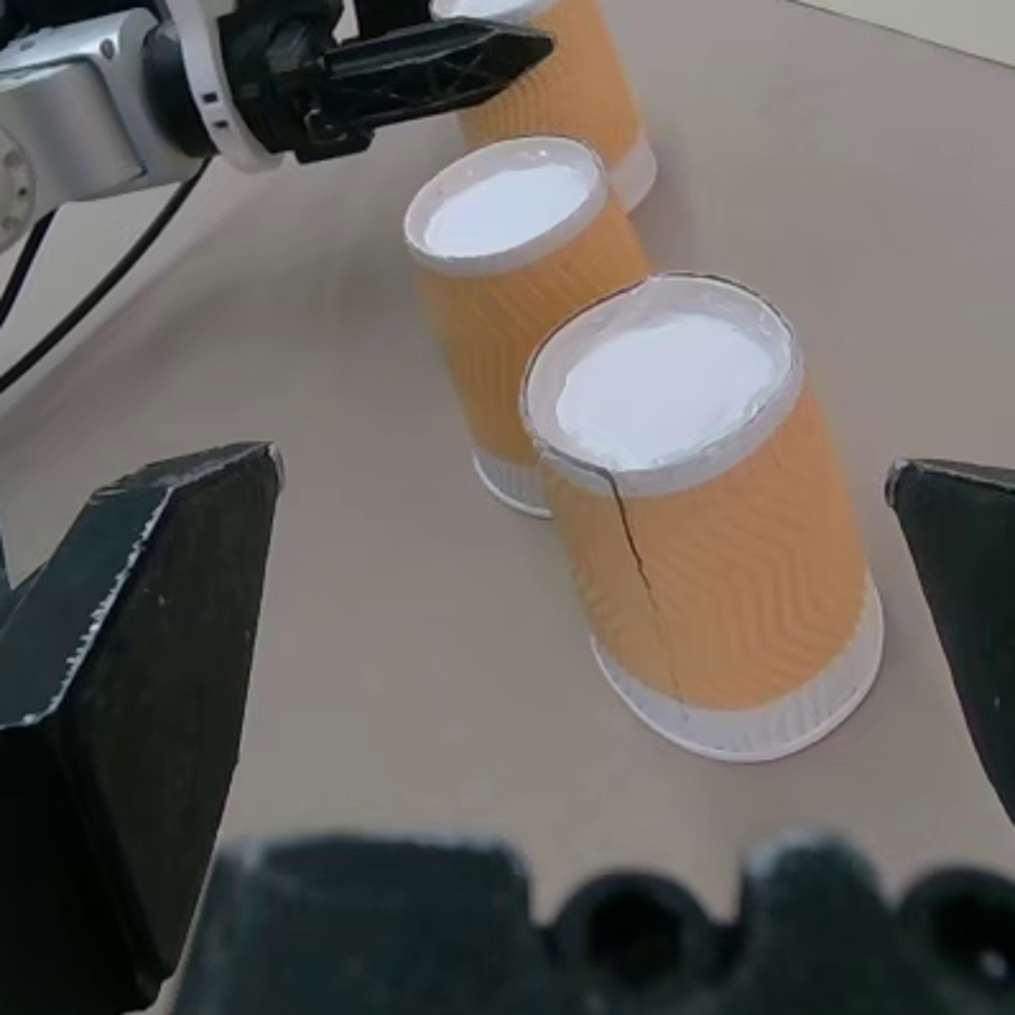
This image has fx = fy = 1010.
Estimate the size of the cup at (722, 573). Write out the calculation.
Real span ≈ 10.4 cm
Edge pixels: (634, 286), (778, 756)
Span in pixels = √((778 - 634)² + (756 - 286)²) = 492 px
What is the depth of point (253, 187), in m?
0.487
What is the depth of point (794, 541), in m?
0.188
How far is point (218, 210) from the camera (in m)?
0.480
